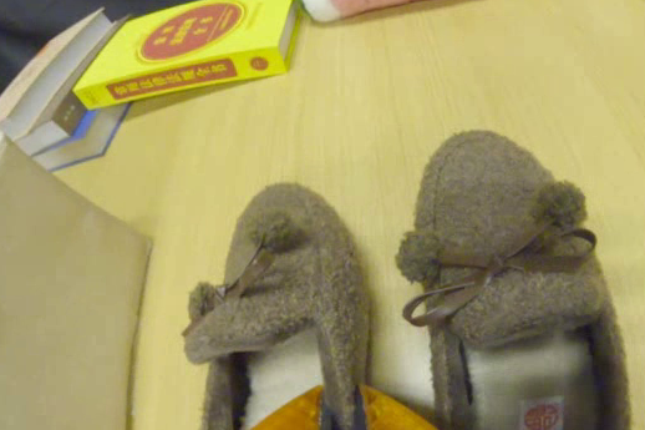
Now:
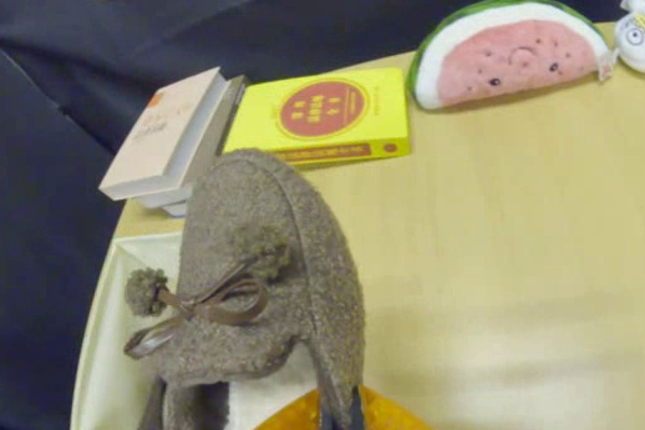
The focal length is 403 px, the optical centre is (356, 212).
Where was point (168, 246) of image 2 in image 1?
out of view
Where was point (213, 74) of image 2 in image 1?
[96, 15]
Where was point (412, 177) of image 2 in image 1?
[281, 98]
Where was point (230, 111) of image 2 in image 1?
[100, 47]
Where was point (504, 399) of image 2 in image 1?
out of view
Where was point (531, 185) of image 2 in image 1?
[447, 96]
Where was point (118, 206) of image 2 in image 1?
hidden
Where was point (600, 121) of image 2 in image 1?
[556, 27]
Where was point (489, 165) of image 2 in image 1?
[389, 75]
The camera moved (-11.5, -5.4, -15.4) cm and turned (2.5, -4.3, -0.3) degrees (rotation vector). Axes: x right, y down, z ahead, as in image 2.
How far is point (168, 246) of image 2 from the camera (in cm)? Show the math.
Same point in image 1: out of view, so can't triangulate
Estimated depth ~ 38.7 cm
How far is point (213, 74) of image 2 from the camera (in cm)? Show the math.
Same point in image 1: (96, 15)
Lens distortion: too large to triangulate
Estimated depth ~ 66.8 cm
